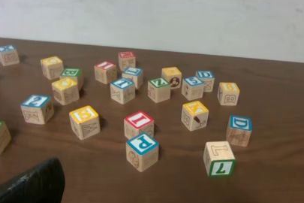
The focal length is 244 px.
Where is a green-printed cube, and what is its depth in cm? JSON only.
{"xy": [218, 157], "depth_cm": 28.8}
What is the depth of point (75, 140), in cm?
33.1
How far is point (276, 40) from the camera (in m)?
0.616
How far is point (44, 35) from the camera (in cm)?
59.4
